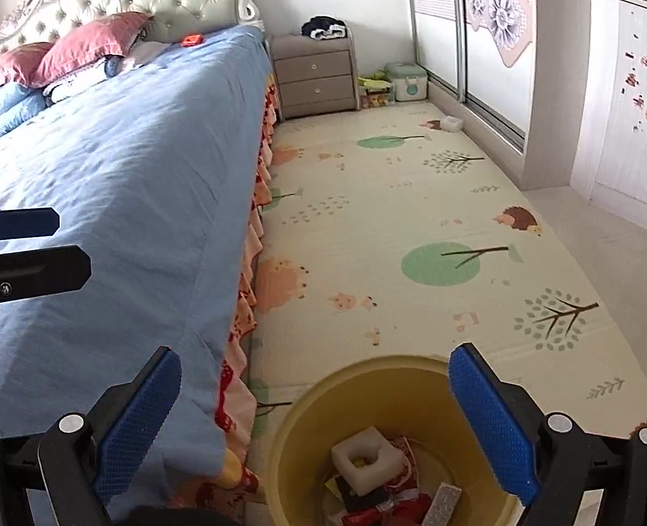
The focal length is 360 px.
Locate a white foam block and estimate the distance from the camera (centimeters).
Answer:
[366,459], 50.0 centimeters

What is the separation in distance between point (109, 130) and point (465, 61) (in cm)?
144.2

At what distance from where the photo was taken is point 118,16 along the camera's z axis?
1.273 m

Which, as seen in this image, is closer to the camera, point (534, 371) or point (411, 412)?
point (411, 412)

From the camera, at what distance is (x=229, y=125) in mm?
759

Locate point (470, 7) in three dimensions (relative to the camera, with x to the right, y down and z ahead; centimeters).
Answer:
(61.6, -103.5, 112.3)

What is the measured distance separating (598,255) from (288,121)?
154.7cm

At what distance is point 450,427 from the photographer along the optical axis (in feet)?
1.563

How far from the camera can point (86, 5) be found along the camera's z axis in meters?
1.358

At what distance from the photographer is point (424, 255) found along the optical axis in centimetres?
93.4

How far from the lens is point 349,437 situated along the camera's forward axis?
1.745ft

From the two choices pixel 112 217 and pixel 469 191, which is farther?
pixel 469 191

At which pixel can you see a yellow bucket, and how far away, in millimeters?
(361,385), 448 millimeters

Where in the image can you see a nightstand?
(317, 82)

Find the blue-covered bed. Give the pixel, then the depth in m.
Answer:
[108,179], 0.369 m

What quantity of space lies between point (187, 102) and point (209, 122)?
0.204ft

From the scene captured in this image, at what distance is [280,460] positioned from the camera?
0.361 m

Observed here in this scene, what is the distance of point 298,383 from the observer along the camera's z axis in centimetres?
70.8

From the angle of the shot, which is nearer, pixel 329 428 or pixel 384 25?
pixel 329 428

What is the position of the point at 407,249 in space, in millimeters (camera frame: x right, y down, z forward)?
(225, -37, 959)

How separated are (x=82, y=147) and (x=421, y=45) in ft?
6.252

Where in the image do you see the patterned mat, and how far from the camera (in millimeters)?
(403, 220), 1050 millimeters
